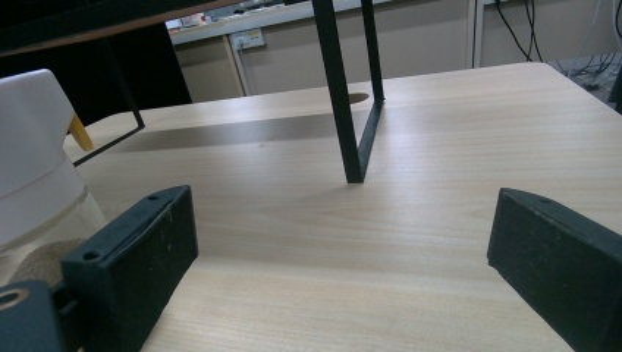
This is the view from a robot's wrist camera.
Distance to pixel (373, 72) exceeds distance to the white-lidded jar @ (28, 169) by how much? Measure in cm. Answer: 34.2 cm farther.
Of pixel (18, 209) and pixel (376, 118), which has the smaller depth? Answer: Pixel (18, 209).
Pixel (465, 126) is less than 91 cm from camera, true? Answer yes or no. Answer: Yes.
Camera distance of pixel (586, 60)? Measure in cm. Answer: Maybe 128.2 cm.
